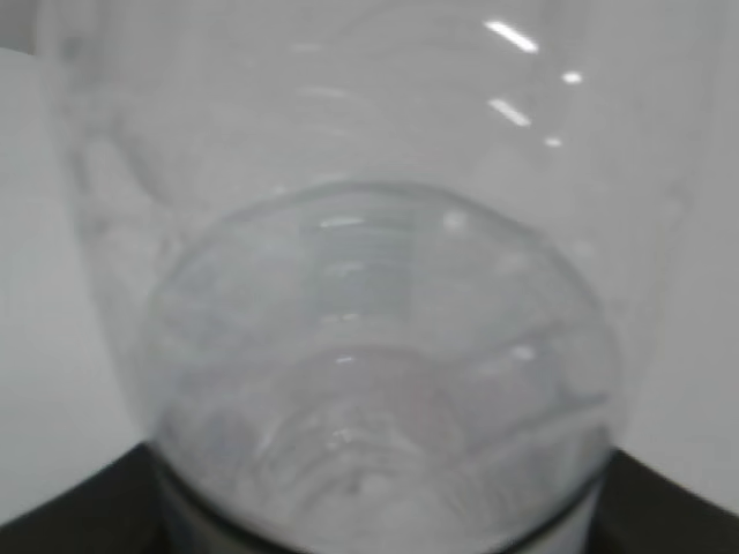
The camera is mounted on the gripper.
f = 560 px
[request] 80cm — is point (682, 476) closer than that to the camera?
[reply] yep
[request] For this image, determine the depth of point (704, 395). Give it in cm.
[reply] around 32.9cm
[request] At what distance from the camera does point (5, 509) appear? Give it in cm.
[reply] around 31.9cm
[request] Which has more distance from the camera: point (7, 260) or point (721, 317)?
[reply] point (7, 260)
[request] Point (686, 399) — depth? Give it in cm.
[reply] around 33.5cm
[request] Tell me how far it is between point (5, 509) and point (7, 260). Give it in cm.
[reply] around 23.0cm
